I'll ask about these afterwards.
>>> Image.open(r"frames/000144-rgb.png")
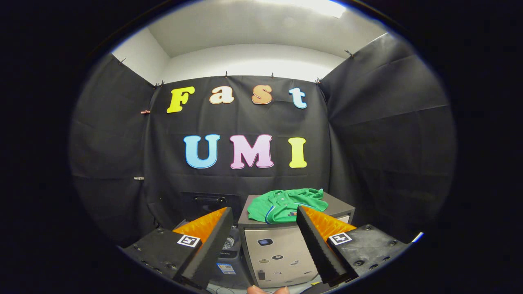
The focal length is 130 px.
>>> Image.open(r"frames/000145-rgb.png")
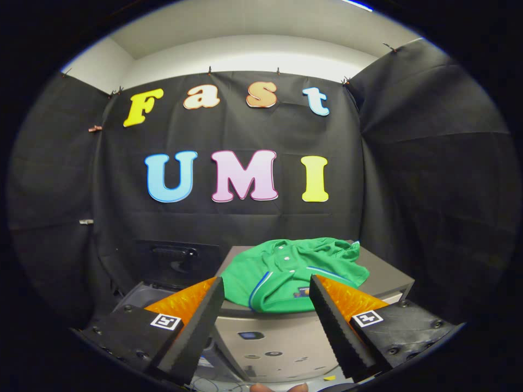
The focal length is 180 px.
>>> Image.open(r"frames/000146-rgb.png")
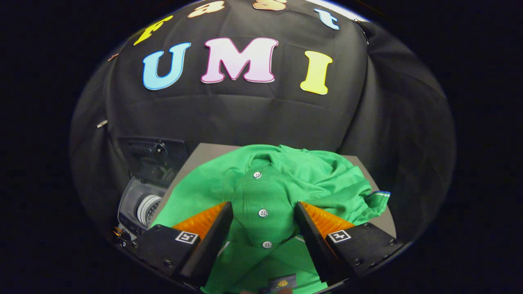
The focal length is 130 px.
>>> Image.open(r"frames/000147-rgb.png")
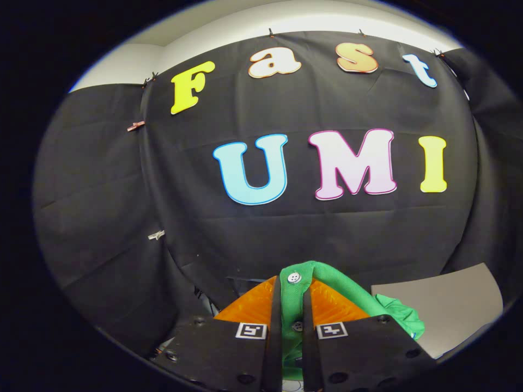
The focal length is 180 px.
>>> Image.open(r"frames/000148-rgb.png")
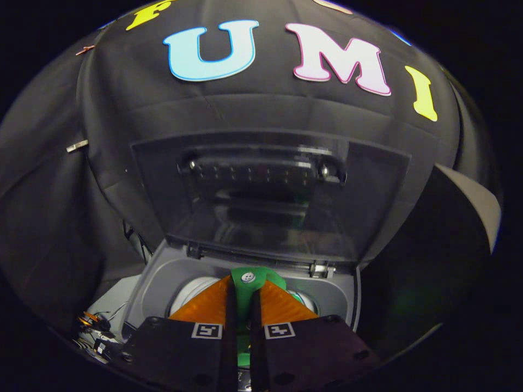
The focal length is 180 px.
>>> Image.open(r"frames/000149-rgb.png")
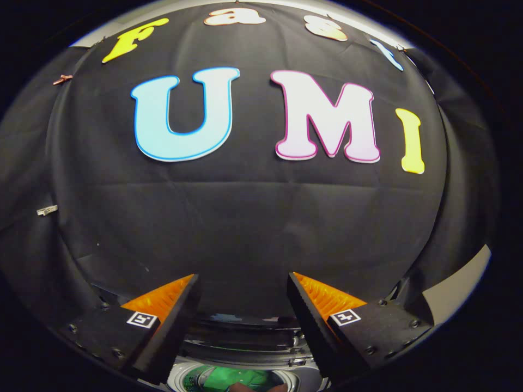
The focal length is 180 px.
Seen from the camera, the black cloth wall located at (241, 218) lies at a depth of 475 mm.
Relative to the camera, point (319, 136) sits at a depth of 444 mm.
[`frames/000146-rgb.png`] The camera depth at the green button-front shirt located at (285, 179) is 158 mm.
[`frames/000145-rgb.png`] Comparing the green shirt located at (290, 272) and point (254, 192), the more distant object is point (254, 192).
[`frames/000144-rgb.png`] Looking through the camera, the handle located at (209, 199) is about 614 mm away.
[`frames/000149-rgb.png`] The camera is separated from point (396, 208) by 527 mm.
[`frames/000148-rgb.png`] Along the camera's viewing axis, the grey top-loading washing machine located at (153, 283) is 202 mm out.
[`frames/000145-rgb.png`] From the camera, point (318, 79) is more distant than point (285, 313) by 782 mm.
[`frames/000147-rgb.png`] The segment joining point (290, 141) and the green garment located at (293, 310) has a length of 664 mm.
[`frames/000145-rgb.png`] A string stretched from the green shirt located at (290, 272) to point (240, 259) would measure 127 mm.
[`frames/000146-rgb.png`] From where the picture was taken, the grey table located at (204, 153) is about 251 mm away.
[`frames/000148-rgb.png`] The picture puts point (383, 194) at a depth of 185 mm.
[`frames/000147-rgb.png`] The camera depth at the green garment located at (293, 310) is 96 mm.
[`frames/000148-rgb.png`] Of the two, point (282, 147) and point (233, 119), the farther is point (233, 119).
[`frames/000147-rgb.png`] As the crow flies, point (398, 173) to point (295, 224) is 515 mm.
